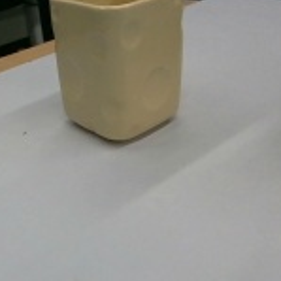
(1) How much distance separates the camera from the spot at pixel <62, 146>? No need to be exact.
Solution: 13 inches.
(2) Less than 26 inches from the camera: is that where the cup near <119, 55> is? Answer yes or no.
Solution: Yes.
(3) Which of the spot at pixel <272, 227> and the spot at pixel <166, 140> is at the front, depth-wise?
Solution: The spot at pixel <272, 227>.
(4) Checking: how far is the spot at pixel <44, 230> from my camera right now? No need to be exact.
Solution: 10 inches.
